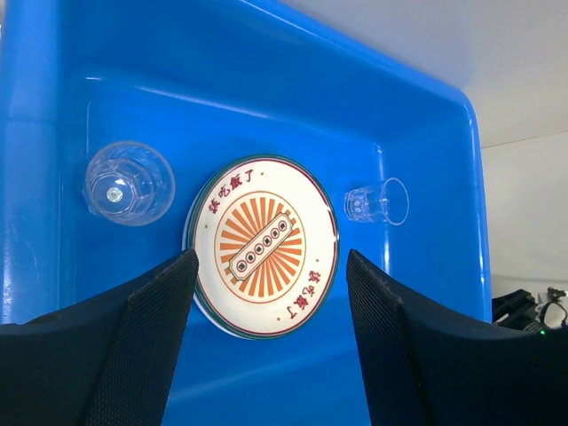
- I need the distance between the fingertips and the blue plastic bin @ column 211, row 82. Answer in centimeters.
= 25.8
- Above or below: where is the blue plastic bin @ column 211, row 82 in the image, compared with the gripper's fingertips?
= above
